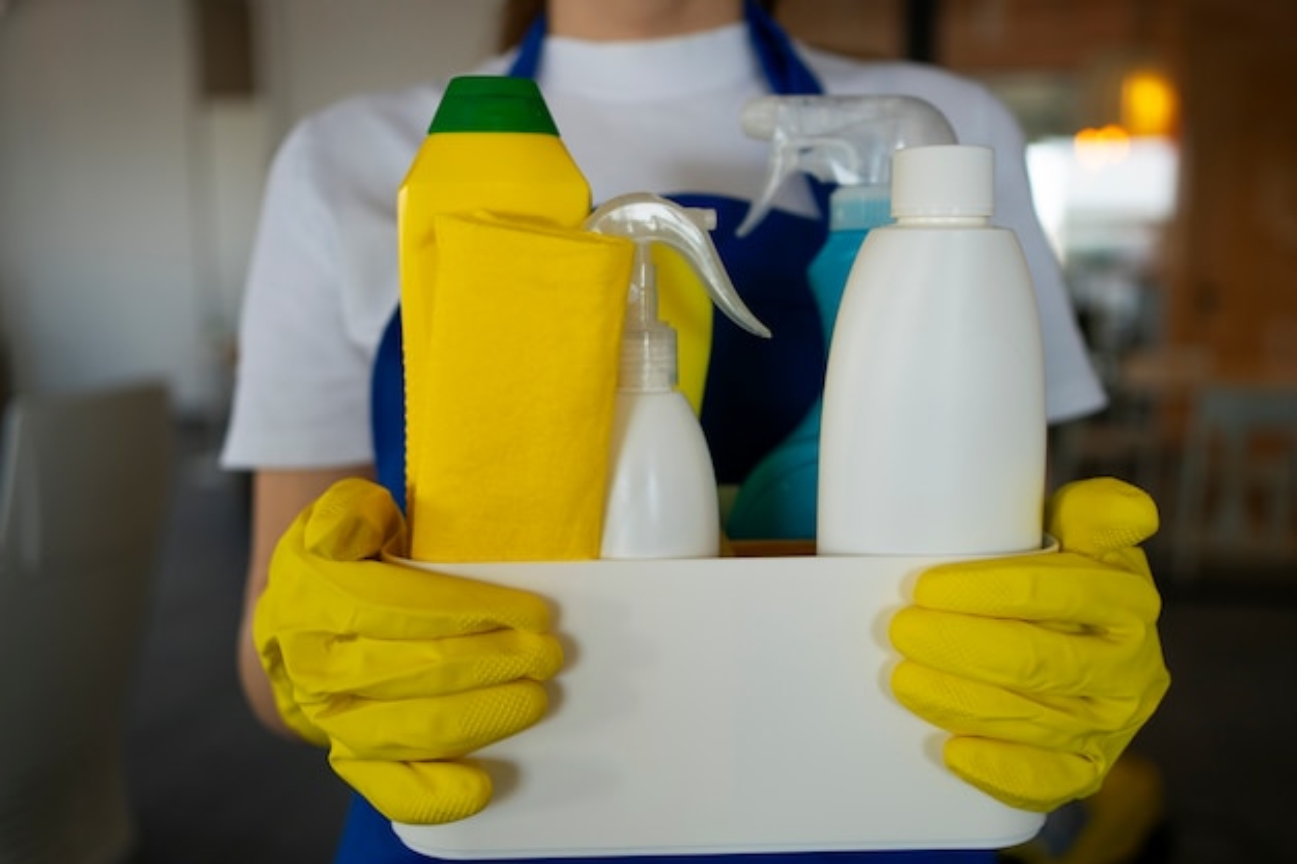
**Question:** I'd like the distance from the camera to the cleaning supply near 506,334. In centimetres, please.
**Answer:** About 70.6 centimetres.

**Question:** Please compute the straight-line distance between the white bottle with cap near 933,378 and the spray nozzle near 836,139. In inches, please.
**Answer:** About 5.7 inches.

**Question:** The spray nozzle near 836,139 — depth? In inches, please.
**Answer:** About 31.8 inches.

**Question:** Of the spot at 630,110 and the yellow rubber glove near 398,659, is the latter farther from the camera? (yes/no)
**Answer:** No.

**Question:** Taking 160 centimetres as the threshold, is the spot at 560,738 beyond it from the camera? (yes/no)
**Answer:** No.

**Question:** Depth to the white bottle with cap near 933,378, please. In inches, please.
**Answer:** About 27.8 inches.

